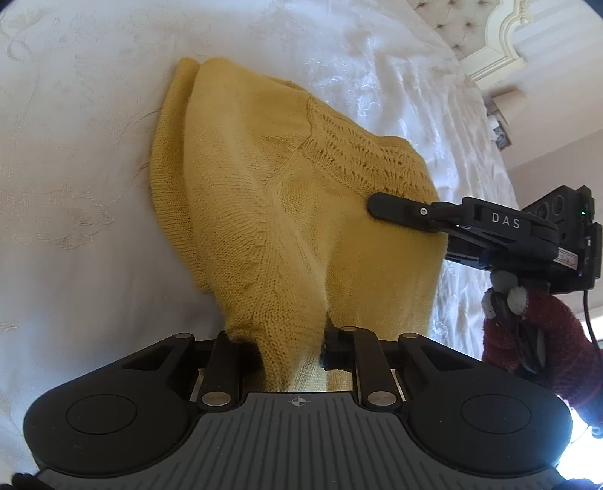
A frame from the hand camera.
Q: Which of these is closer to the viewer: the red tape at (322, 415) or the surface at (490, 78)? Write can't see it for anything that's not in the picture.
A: can't see it
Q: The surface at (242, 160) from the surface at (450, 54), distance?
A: 1.343 meters.
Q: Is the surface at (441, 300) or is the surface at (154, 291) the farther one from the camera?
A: The surface at (441, 300).
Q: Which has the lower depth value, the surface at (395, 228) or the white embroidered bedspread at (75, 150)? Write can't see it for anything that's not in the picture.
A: The white embroidered bedspread at (75, 150).
